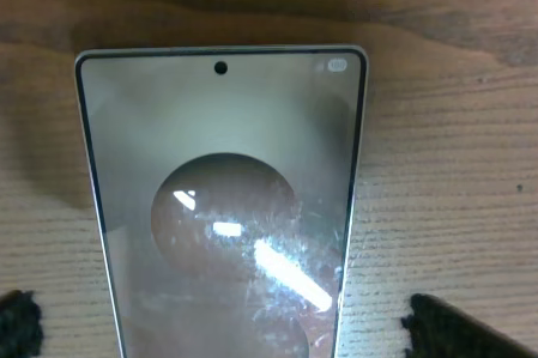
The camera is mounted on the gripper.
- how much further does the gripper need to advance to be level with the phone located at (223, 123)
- 36 millimeters
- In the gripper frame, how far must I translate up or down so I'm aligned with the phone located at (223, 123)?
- 37 millimeters up
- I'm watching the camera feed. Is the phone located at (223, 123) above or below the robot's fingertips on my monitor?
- above
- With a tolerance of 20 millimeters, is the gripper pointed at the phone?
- no
